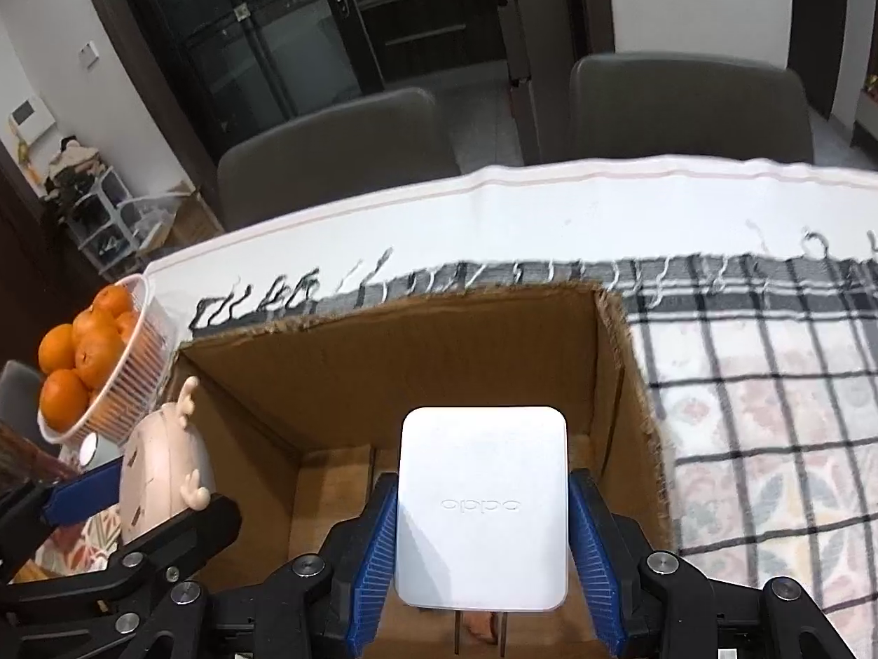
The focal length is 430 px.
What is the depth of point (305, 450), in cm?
30.9
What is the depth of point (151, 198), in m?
1.189
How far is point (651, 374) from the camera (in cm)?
30.4
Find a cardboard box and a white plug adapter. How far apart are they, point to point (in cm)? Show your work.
Cardboard box: pixel (302, 405), depth ≈ 24.8 cm
White plug adapter: pixel (481, 474), depth ≈ 10.6 cm
Difference across the image ≈ 11.0 cm
Depth difference = 24.8 - 10.6 = 14.2 cm
Distance = sqrt(difference across the image^2 + depth difference^2) = sqrt(11.0^2 + 14.2^2) = 18.0 cm
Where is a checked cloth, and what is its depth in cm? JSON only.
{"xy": [808, 385], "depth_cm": 26.7}
